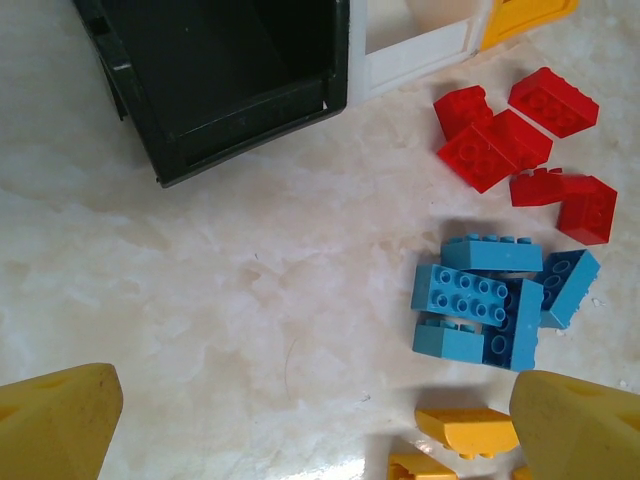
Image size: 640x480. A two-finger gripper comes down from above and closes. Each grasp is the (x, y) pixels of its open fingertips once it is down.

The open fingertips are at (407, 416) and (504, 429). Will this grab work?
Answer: Yes

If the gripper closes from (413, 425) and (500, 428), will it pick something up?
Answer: Yes

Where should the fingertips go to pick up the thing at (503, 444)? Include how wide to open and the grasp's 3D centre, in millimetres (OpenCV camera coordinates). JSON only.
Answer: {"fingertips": [[458, 462], [459, 393]], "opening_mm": 45, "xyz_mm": [100, 126, 266]}

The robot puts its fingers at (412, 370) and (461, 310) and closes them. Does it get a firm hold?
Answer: Yes

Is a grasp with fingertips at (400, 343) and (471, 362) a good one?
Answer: Yes

